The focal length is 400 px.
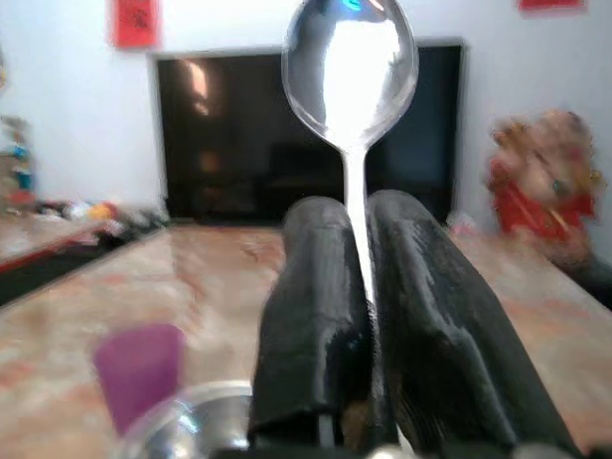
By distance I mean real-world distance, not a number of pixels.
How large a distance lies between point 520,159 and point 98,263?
114.8cm

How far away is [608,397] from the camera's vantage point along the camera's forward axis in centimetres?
39.2

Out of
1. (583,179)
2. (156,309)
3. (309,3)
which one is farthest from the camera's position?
(583,179)

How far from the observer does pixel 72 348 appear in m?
0.482

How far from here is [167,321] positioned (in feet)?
1.798

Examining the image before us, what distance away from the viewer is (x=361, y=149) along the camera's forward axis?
0.378 feet

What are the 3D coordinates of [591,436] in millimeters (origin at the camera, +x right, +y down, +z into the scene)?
(246, 178, 346)

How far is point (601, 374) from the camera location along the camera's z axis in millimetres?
429

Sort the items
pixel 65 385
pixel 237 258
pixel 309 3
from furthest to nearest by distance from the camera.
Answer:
pixel 237 258, pixel 65 385, pixel 309 3

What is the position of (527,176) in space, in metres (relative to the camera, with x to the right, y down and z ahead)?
(0.664, -0.160, 1.189)

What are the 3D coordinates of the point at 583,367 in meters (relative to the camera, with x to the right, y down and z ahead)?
(0.307, 0.152, 0.441)

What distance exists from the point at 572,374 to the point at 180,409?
1.324ft

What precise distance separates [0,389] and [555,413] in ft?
1.682

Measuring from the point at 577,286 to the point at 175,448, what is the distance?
0.665 m

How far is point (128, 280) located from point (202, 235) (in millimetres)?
282

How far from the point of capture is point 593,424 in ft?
1.175

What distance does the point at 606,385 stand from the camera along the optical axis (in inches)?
16.16

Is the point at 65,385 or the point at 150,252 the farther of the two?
the point at 150,252

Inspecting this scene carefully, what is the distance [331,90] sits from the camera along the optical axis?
116 millimetres

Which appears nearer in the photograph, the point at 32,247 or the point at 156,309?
the point at 156,309

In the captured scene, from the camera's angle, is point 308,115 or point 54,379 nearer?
point 308,115

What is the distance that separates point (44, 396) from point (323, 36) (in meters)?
0.450

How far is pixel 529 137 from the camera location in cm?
118.6
